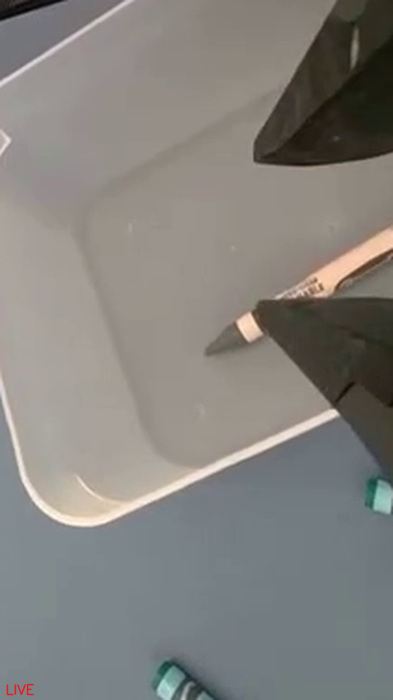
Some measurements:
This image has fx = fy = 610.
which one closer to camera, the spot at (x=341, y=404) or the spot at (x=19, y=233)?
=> the spot at (x=341, y=404)
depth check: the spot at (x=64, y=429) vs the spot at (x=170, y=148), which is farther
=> the spot at (x=170, y=148)
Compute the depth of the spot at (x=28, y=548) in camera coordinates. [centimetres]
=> 22.3 cm
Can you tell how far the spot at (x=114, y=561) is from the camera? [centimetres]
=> 21.1 cm
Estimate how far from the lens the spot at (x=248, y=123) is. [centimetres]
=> 21.3 cm
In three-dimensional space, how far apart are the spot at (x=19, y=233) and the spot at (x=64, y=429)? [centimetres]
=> 6.8 cm
